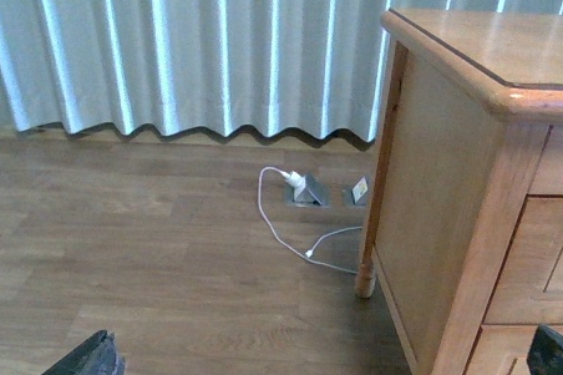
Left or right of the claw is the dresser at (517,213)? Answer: right
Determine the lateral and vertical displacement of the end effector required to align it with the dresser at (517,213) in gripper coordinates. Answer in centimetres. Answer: 20.8 to the right / 11.8 down
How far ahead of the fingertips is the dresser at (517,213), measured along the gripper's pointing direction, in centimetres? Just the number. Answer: 31.4
